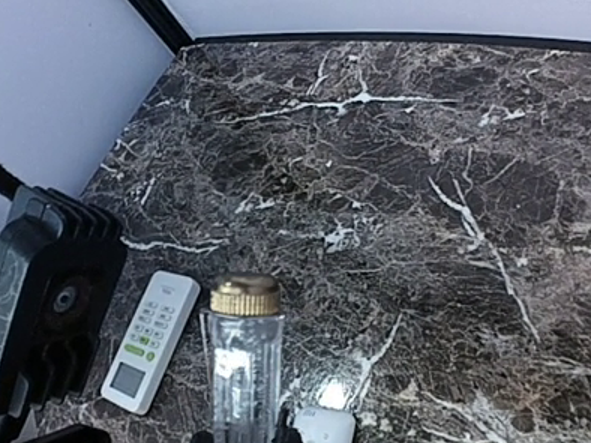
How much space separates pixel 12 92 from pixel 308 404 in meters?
0.545

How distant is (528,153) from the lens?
0.400 m

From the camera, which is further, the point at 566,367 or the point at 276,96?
the point at 276,96

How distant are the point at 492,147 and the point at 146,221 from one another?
0.378m

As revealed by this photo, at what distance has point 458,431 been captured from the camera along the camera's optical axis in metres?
0.319

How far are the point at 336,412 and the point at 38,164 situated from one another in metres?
0.538

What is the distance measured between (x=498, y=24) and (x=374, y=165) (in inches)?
8.27

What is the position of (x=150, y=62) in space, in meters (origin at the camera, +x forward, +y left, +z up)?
(0.769, 0.229, 0.253)

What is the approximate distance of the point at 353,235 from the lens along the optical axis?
44.0 centimetres

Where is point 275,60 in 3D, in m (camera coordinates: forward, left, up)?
(0.620, 0.024, 0.200)

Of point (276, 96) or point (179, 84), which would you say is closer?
point (276, 96)

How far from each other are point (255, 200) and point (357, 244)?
0.127 meters

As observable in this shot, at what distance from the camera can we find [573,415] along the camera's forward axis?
0.949 ft

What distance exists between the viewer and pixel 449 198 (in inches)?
16.36

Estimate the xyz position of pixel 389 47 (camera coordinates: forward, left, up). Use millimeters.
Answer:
(540, -106, 190)

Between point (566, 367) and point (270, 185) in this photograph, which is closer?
point (566, 367)

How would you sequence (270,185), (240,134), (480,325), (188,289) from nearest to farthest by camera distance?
1. (480,325)
2. (188,289)
3. (270,185)
4. (240,134)

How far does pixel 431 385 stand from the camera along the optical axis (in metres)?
0.345

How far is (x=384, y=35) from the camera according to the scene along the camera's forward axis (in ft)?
1.814

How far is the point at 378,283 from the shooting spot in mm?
406

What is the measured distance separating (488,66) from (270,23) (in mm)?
327

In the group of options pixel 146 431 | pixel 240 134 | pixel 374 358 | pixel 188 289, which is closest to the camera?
pixel 374 358

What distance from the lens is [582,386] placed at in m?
0.296
